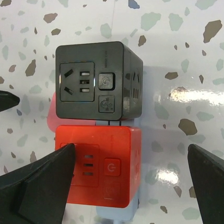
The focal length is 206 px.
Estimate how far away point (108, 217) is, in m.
0.23
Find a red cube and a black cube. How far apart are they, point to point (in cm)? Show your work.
Red cube: pixel (99, 165), depth ≈ 15.0 cm
Black cube: pixel (95, 82), depth ≈ 15.6 cm
Difference across the image ≈ 6.2 cm
Depth difference = 15.6 - 15.0 = 0.6 cm
Straight-line distance = √(difference across the image² + depth difference²) = √(6.2² + 0.6²) = 6.2 cm
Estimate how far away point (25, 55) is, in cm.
27.7
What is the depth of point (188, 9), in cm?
21.5
